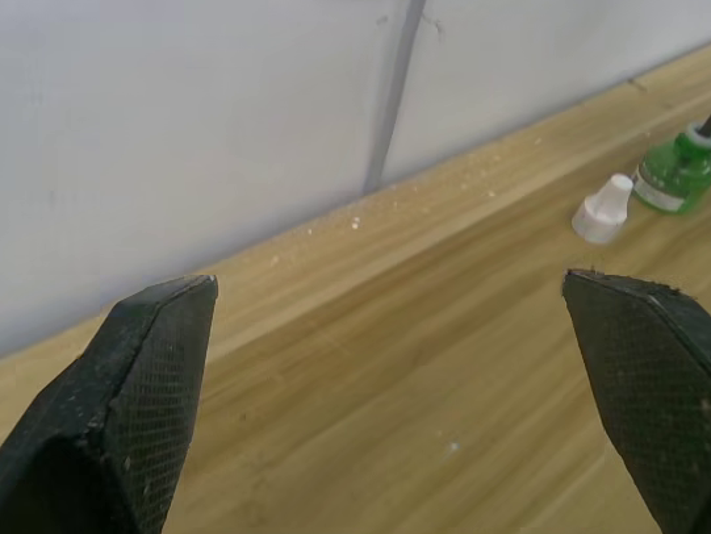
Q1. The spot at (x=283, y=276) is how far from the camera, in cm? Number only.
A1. 29.0

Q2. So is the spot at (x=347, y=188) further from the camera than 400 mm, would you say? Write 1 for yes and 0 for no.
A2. 0

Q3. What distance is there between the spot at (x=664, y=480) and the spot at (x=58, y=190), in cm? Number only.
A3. 23.2

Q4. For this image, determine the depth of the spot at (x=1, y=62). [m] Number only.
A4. 0.174

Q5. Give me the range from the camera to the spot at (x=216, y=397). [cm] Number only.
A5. 24.2

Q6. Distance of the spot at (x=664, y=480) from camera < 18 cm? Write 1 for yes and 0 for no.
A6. 1

